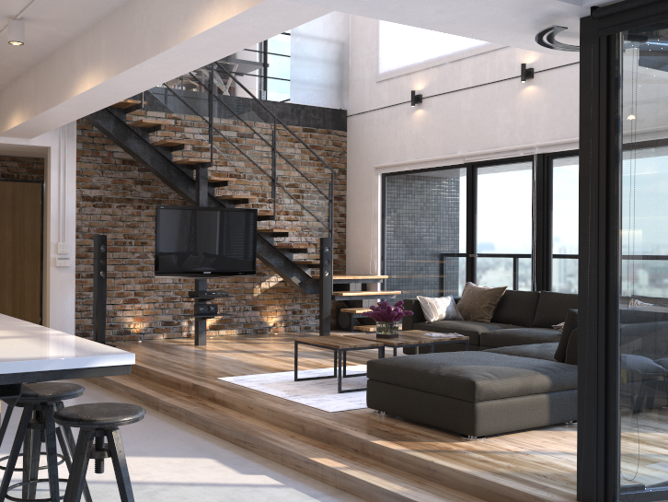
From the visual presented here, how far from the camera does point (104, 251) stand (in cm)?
870

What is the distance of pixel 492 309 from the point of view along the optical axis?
7.94 metres

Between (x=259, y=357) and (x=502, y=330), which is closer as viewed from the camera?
(x=502, y=330)

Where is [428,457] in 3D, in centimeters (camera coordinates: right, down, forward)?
(48, 106, 420)

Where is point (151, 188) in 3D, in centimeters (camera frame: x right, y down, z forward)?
(-212, -73, 942)

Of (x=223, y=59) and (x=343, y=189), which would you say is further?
(x=343, y=189)

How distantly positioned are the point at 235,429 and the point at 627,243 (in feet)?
9.49

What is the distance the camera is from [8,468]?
3.55m

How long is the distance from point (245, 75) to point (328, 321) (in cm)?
329

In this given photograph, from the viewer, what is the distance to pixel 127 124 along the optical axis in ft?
28.5

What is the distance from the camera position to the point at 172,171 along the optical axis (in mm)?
9077

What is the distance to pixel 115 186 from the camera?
917 cm

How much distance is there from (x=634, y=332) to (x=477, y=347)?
400cm

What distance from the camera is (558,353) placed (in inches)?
209

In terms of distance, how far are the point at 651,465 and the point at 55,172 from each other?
7.21 m

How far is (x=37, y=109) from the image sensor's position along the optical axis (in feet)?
23.2

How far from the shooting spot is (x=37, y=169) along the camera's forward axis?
1038 cm

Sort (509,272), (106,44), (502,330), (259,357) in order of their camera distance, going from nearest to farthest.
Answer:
(106,44), (502,330), (259,357), (509,272)

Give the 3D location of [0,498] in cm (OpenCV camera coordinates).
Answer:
(-146, 108, 354)

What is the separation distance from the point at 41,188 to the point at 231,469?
22.6 ft

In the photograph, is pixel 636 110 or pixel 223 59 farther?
pixel 223 59

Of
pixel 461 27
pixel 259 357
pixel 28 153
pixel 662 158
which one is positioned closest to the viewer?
pixel 662 158

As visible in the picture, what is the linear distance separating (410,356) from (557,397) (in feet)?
3.04
